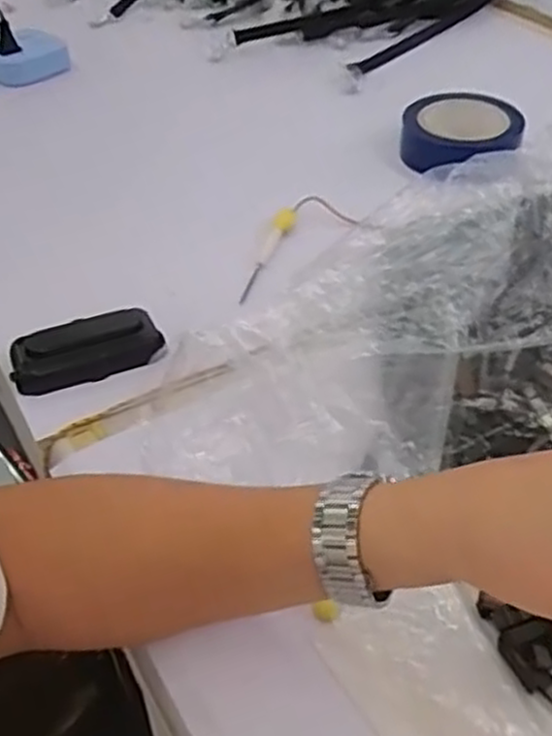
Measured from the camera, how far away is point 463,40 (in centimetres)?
98.2

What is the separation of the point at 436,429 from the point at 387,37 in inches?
29.24

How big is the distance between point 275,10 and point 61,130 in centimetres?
32.5

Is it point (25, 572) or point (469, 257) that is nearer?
point (25, 572)

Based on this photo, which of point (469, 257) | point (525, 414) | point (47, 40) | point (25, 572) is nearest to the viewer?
point (25, 572)

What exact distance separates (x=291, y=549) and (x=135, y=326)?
27.0 centimetres

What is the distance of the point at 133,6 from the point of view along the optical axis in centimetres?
107.8

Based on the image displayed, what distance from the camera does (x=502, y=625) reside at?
40.3 centimetres

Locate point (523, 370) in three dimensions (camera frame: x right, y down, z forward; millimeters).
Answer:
(143, 2, 442)

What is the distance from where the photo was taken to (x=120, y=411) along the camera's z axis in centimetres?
53.2

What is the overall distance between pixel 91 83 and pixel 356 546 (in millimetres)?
821

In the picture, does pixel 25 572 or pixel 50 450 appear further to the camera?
pixel 50 450

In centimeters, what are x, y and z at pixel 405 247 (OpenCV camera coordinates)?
(8.8, -8.1, 52.2)

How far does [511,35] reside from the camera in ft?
3.140

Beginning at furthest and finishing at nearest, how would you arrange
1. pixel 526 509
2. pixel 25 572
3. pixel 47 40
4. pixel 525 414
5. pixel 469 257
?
1. pixel 47 40
2. pixel 469 257
3. pixel 525 414
4. pixel 25 572
5. pixel 526 509

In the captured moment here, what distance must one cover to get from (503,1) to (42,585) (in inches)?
40.19

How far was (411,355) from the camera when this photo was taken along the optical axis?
1.520 ft

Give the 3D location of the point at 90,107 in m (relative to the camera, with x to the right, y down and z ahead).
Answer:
(-0.235, -0.330, 0.979)

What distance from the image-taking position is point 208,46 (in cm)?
102.3

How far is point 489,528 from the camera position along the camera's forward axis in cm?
29.9

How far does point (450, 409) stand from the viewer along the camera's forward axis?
1.454ft
